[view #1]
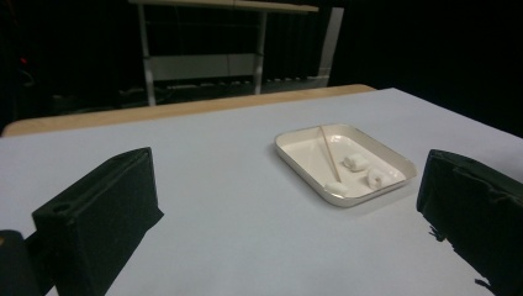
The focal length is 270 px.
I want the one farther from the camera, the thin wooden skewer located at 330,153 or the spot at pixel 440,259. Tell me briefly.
The thin wooden skewer located at 330,153, by depth.
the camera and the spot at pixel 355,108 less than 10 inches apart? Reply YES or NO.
NO
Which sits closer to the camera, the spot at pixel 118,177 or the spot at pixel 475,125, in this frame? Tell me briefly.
I'd say the spot at pixel 118,177.
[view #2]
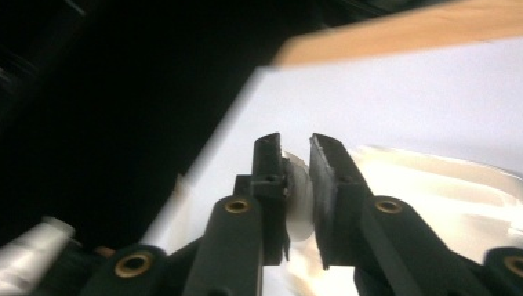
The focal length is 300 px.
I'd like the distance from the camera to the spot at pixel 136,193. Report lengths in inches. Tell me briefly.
Close to 38.3 inches.
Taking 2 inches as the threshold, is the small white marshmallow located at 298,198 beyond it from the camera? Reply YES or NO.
YES
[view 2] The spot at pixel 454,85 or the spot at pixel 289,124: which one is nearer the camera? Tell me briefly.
Pretty sure it's the spot at pixel 454,85.
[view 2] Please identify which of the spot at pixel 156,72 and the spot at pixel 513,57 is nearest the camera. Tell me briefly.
The spot at pixel 513,57.
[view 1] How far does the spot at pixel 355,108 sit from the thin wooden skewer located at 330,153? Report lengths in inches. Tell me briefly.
I get 8.7 inches.
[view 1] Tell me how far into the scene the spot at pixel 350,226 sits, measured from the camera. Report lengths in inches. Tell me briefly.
Looks like 10.7 inches.
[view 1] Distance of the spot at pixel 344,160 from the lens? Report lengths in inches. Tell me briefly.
That's 14.3 inches.
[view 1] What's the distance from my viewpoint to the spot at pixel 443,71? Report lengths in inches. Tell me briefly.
Somewhere near 36.4 inches.
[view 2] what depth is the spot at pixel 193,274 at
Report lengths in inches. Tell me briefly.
Estimated at 2.1 inches.
